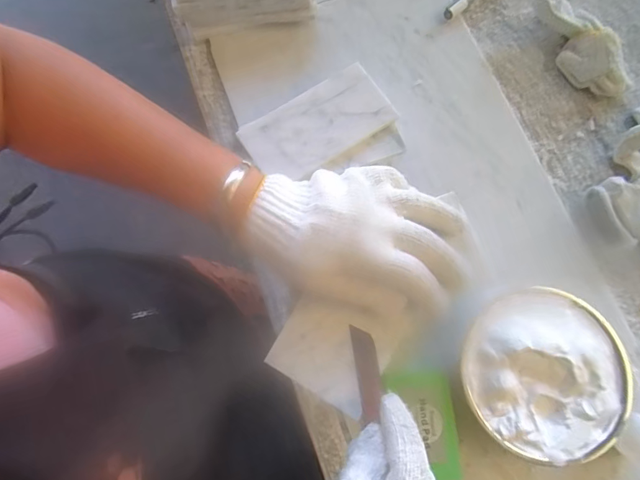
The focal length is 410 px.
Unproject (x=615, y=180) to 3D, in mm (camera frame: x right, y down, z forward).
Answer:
(316, -64, 463)

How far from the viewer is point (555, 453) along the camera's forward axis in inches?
14.64

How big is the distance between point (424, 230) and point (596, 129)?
0.344 meters

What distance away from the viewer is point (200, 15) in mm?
470

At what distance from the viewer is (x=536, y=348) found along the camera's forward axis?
1.239 feet

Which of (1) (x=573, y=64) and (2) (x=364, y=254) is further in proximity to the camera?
(1) (x=573, y=64)

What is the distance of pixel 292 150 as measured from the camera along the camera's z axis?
0.413 metres

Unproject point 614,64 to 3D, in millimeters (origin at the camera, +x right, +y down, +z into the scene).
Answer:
(330, -197, 481)

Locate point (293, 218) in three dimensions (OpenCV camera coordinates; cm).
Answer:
(-1.9, -1.5, 28.2)

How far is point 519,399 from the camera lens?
38.2 cm

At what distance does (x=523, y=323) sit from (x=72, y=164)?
400mm

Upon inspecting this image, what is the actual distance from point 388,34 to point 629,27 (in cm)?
30.3

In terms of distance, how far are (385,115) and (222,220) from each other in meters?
0.226

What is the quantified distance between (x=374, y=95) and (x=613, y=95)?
0.967 feet

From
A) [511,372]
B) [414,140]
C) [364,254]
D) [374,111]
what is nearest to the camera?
[364,254]

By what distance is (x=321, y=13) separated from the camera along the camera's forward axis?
1.632 ft

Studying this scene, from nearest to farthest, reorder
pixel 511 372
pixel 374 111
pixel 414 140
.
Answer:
pixel 511 372 → pixel 374 111 → pixel 414 140

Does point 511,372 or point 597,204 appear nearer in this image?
point 511,372

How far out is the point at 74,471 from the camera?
0.218 meters

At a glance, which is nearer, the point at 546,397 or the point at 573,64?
the point at 546,397

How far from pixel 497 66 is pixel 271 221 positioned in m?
0.391

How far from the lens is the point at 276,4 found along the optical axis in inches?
18.65

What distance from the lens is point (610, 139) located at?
19.45 inches
